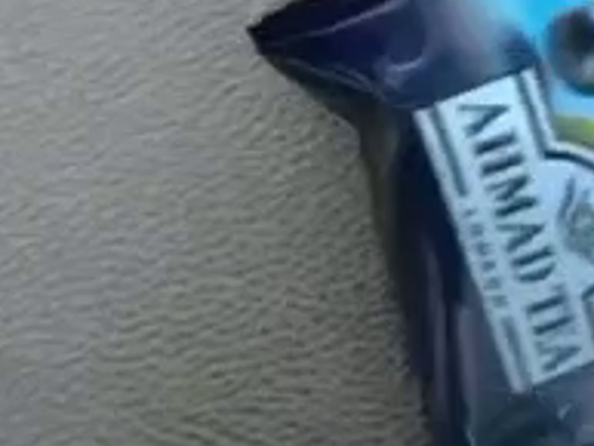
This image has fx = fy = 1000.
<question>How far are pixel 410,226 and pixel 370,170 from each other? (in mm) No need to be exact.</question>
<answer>15 millimetres</answer>
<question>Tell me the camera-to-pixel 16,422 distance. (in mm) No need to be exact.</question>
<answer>110 millimetres</answer>
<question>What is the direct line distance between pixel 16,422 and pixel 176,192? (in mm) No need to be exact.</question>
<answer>29 millimetres</answer>
